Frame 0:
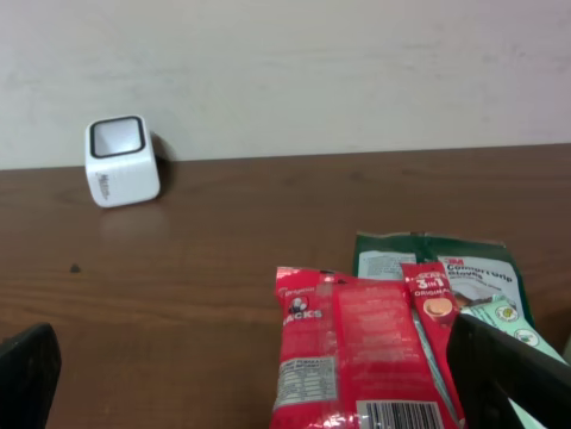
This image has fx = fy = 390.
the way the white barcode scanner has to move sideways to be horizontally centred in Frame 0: right.
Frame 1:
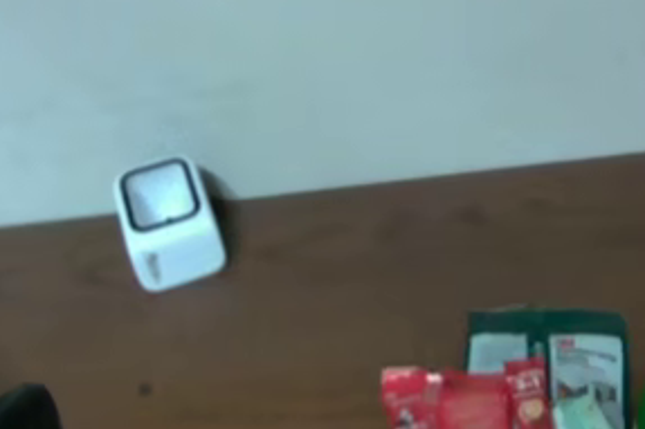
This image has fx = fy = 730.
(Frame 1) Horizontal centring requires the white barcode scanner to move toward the right.
